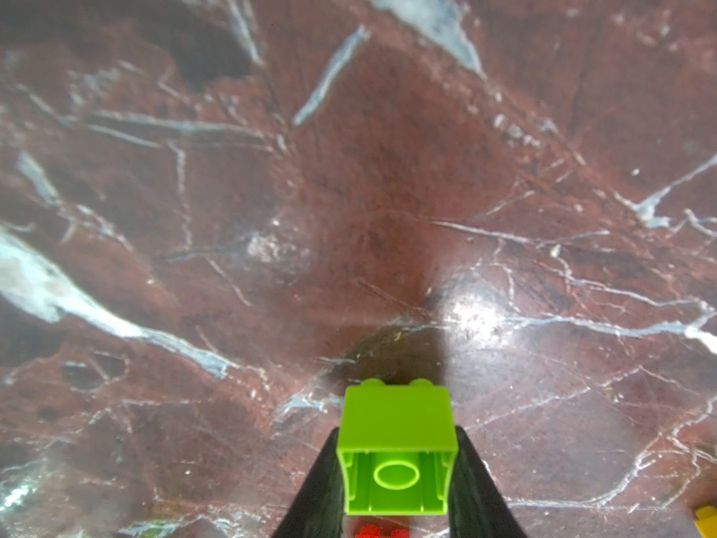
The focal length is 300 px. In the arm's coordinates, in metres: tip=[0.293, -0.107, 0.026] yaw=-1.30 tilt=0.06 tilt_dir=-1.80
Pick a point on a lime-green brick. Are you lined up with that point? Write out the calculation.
Lime-green brick: at (395, 438)
Spot straight below the gripper: (397, 439)
Error right in the image ~ -0.001 m
Error up in the image ~ 0.016 m
Image right, in the arm's axes = (cos(yaw), sin(yaw)) = (cos(-1.30), sin(-1.30)) = (0.267, -0.964)
Image up, in the arm's axes = (-sin(yaw), cos(yaw)) = (0.964, 0.267)
Move = error right * image right + error up * image up = -0.001 * (0.267, -0.964) + 0.016 * (0.964, 0.267) = (0.015, 0.005) m
Goal = tip + move = (0.293, -0.107) + (0.015, 0.005) = (0.308, -0.102) m
Length of the move = sqrt(0.015**2 + 0.005**2) = 0.016 m
Lined up (within 0.02 m)? 0.016 < 0.02, so yes
